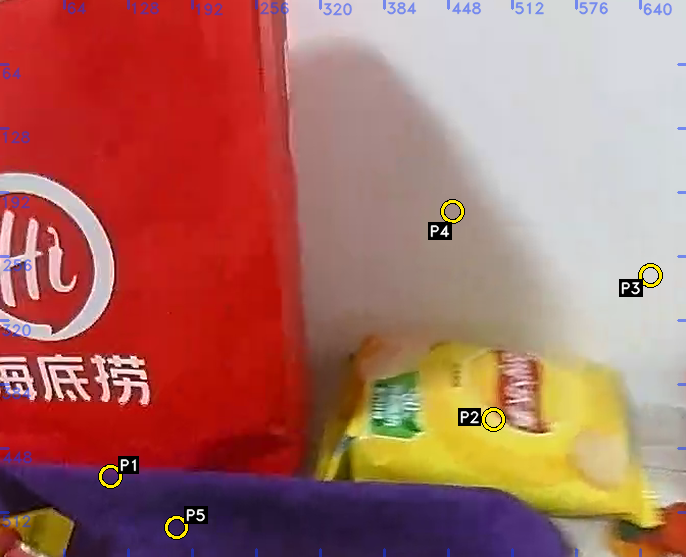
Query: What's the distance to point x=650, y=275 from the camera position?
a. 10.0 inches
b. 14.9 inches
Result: b. 14.9 inches
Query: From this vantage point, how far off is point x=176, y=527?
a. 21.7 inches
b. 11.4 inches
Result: b. 11.4 inches
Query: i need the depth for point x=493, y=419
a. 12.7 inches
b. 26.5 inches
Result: a. 12.7 inches
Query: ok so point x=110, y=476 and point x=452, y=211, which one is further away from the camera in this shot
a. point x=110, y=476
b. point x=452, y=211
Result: b. point x=452, y=211
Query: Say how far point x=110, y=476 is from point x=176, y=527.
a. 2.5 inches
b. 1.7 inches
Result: b. 1.7 inches
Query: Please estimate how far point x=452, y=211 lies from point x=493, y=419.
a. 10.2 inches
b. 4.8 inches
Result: b. 4.8 inches
